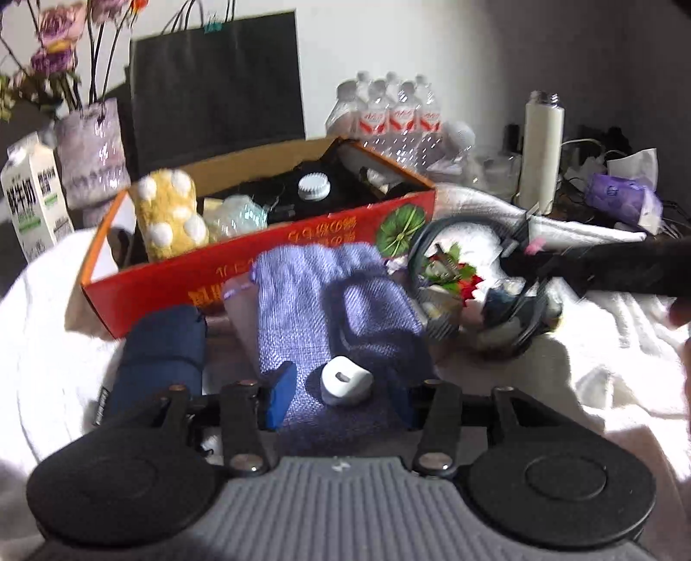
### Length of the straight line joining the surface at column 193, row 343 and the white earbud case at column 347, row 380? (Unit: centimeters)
About 11.1 cm apart.

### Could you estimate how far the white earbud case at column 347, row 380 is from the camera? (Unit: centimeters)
Approximately 16.0 cm.

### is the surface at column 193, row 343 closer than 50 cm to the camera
yep

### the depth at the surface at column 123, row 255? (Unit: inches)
Estimated at 11.4 in.

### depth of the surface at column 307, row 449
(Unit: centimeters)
The camera is 13.5 cm from the surface at column 307, row 449.

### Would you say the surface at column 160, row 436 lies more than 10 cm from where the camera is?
nope

